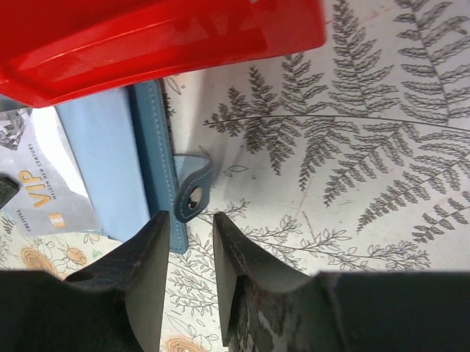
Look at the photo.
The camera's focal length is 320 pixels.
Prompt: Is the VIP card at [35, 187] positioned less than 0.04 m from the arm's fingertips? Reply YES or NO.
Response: NO.

